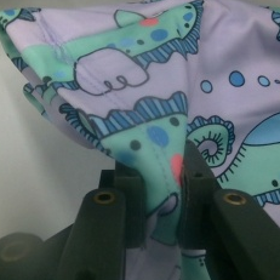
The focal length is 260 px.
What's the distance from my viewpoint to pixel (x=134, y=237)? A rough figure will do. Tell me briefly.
Roughly 80 millimeters.
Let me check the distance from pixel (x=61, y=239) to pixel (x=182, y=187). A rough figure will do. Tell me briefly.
Best guess: 38 millimeters.
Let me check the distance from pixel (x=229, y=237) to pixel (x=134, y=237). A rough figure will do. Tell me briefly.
Roughly 30 millimeters.
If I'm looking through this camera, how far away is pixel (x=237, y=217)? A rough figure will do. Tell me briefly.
Pixel (x=237, y=217) sits about 65 millimeters away.
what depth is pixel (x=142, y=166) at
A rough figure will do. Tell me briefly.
I'd say 80 millimeters.
